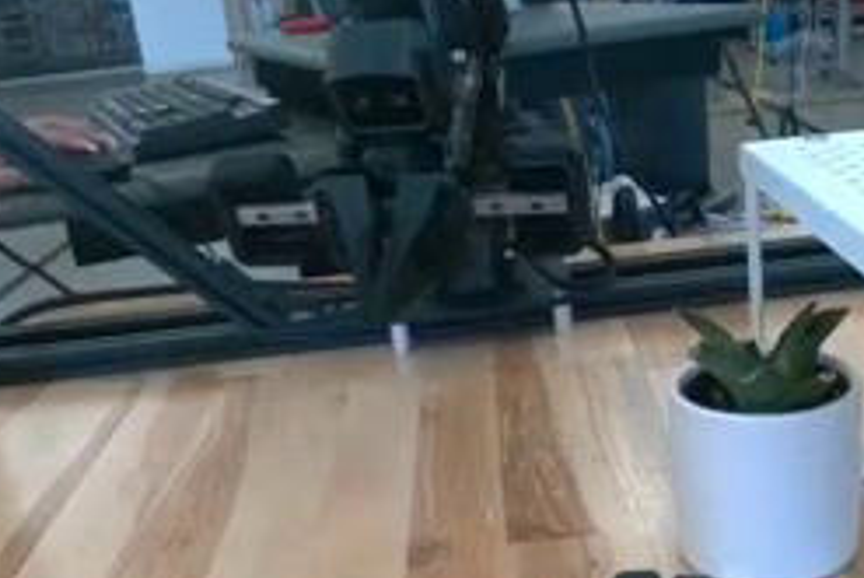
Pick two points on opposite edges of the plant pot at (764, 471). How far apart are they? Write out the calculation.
Real size ≈ 7.0 cm
Edge pixels: (673, 472), (858, 472)
Size in the image = 858 − 673 = 185 px
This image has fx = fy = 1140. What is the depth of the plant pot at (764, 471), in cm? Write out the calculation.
Distance = focal length × real size / size in the image = 1140 × 7.0 / 185 = 43.1 cm
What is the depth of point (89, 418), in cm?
67.0
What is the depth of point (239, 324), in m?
0.75
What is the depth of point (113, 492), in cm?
57.3
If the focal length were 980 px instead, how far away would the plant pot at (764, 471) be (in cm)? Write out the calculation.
Distance = focal length × real size / size in the image = 980 × 7.0 / 185 = 37.1 cm
